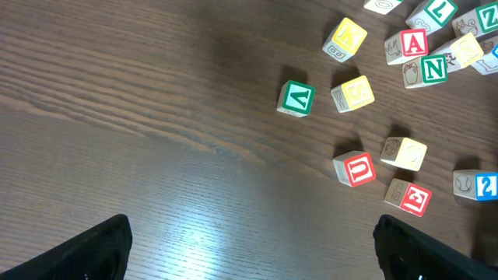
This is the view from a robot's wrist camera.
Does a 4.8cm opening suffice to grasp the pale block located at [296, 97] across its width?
yes
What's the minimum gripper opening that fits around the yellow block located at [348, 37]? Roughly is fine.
approx. 3cm
